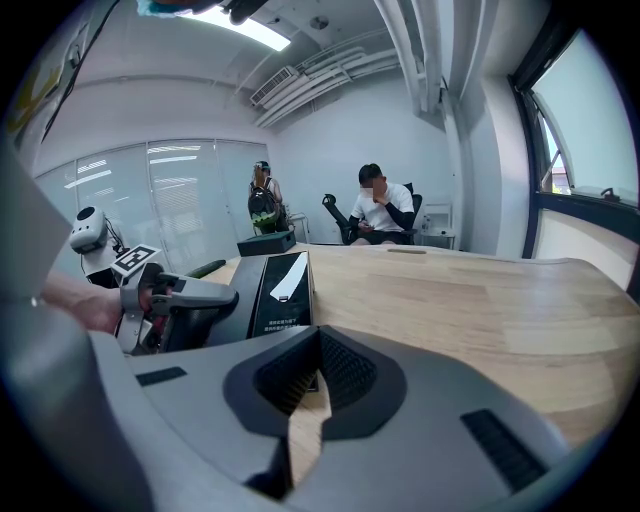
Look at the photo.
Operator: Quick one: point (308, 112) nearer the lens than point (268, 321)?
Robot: no
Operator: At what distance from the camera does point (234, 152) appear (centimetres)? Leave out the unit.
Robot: 228
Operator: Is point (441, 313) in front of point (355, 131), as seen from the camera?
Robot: yes
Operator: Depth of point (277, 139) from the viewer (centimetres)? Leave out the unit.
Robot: 279
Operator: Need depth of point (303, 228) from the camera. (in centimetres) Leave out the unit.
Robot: 278
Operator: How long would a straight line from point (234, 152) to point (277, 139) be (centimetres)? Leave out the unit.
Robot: 103
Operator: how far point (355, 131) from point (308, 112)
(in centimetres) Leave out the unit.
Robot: 109
